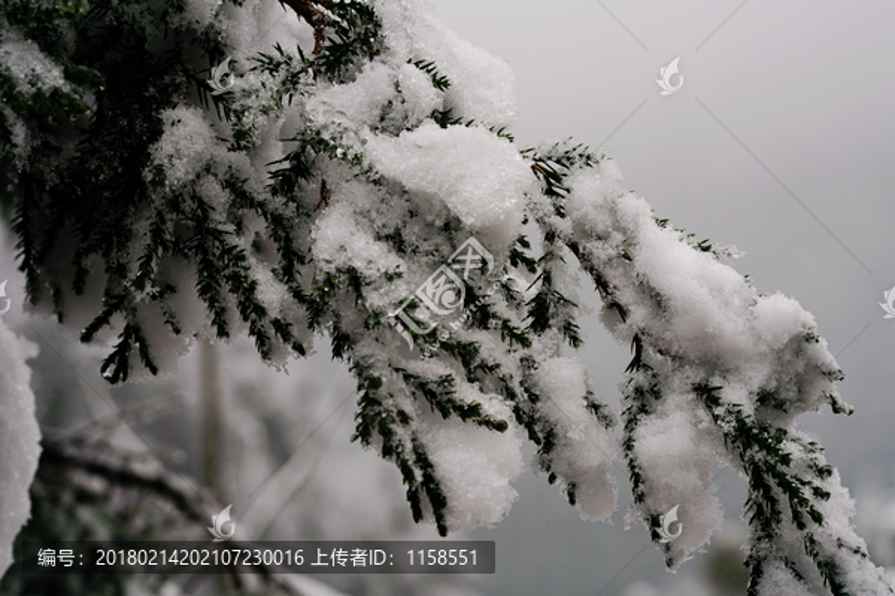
Looking at this photo, what's the depth of the white snow at <460, 175> (cm)? No need to be exact. Don't use digits.
=> Twenty-seven centimetres.
Looking at this photo, what's the depth of the clump of snow at <679, 474> (cm)? No need to be exact. Don't use digits.
=> Thirty-one centimetres.
How long is the clump of snow at <679, 474> at its longest point (cm)? No need to be exact. Don't use digits.
=> Eight centimetres.
Estimate, in the real 3D scene, the distance from the white snow at <460, 175> to the clump of snow at <679, 474>. I need it in cm. No need to be exact. Don't use digits.
=> Nineteen centimetres.
